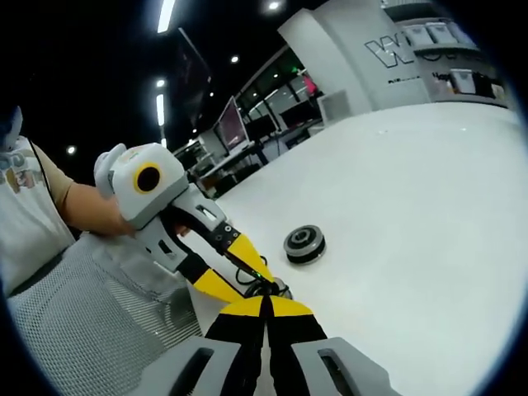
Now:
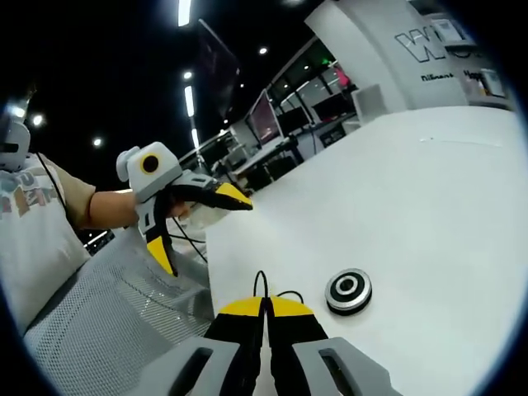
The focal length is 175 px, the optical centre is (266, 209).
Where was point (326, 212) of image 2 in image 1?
[285, 196]
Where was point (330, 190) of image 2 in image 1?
[290, 180]
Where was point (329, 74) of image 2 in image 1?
[297, 82]
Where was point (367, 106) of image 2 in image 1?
[333, 110]
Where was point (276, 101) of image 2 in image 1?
[245, 109]
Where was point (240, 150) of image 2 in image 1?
[208, 159]
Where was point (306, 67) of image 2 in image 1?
[275, 75]
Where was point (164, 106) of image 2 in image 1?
[136, 115]
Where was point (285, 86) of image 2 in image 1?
[254, 94]
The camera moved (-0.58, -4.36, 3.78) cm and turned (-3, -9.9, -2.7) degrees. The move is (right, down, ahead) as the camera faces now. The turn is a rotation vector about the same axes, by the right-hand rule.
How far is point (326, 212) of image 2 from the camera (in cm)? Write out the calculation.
In image 1: (285, 196)
Lens distortion: small
With the camera's turn undone = (285, 196) rotated by (3, 9.9, 2.7) degrees = (318, 188)
Parallax in y = 188 − 212 = -24 px
Pixels from centre = 188 − 209 = -21 px
Depth = (focal length × move down − pixels from centre × move ahead) / parallax = (175 × (-4.36) − (-21) × 3.78) / (-24) = (-763 − (-79.38)) / (-24) = -683.62 / (-24) = 28.5 cm
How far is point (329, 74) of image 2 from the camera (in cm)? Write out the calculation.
In image 1: (297, 82)
Lens distortion: too large to triangulate
Depth by eye ≈ 238.9 cm
